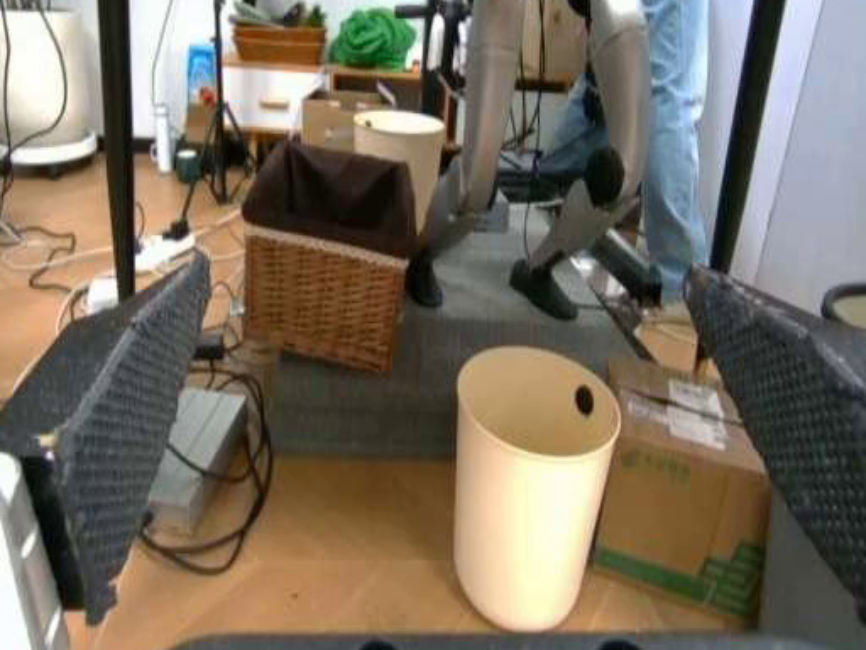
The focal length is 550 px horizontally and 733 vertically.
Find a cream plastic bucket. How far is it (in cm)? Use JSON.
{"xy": [533, 484], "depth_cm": 69.0}
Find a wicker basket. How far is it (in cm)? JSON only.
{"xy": [328, 278], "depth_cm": 102.7}
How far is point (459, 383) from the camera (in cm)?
79.8
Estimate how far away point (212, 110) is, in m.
2.42
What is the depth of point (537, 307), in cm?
136.1
